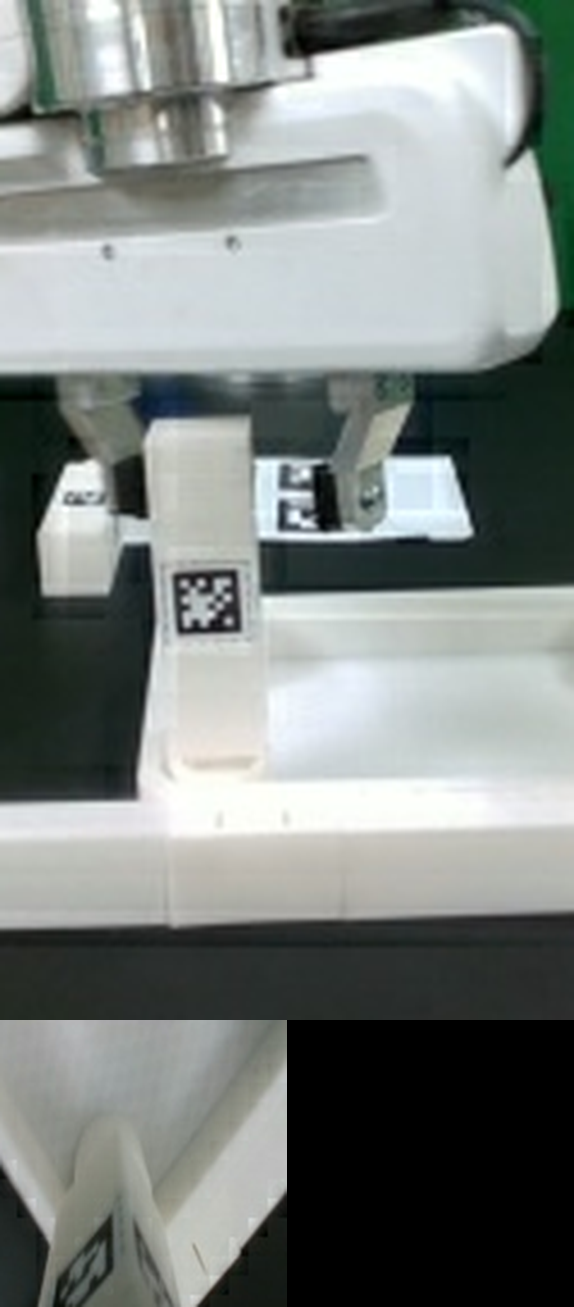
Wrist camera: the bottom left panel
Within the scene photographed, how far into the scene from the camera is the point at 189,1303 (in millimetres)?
174

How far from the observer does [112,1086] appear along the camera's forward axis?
173mm

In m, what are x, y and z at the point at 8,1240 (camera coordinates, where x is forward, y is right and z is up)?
(0.183, -0.065, -0.021)

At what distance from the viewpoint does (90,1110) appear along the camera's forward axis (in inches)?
6.84

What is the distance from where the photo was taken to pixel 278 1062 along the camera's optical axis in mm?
162

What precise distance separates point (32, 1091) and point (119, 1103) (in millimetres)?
39

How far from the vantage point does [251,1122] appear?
0.160 metres

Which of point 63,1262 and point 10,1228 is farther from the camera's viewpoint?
point 10,1228

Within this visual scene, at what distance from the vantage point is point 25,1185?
14.8 cm

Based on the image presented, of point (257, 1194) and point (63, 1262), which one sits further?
point (257, 1194)

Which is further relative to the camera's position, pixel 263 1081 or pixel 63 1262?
pixel 263 1081

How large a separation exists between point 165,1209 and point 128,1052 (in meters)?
0.043

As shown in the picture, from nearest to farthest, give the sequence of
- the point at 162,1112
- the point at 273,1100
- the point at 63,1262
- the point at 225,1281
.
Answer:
the point at 63,1262 < the point at 273,1100 < the point at 162,1112 < the point at 225,1281

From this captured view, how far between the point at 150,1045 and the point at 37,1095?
0.052 meters

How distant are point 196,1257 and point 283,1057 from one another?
6.0 centimetres

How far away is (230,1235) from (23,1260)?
0.100 metres

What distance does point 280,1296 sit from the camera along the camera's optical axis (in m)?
0.214

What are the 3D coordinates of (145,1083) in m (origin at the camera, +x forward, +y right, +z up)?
(0.176, 0.001, 0.021)

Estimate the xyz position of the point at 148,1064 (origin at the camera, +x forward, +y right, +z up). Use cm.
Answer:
(17.4, 0.2, 2.5)

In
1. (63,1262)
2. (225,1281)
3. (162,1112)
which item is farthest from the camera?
(225,1281)

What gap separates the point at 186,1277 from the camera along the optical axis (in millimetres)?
171

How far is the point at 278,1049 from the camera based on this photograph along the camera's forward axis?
0.166 meters

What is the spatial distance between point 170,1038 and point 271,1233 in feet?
0.274
